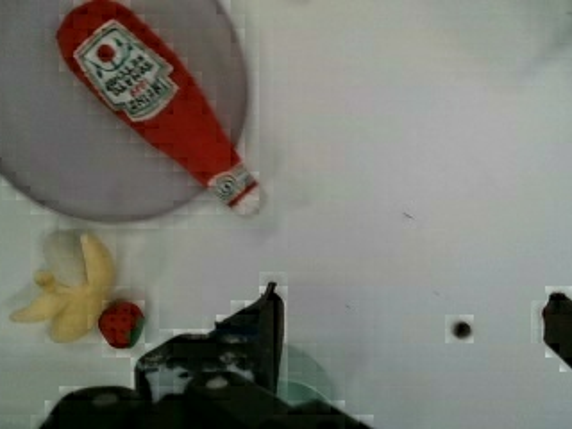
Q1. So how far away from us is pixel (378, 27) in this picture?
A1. 18.4 in

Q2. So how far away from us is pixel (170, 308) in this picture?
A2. 19.1 in

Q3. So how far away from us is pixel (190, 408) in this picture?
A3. 4.0 in

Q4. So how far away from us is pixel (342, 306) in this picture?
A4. 18.8 in

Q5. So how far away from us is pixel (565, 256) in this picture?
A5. 18.5 in

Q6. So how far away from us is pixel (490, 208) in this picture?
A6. 18.9 in

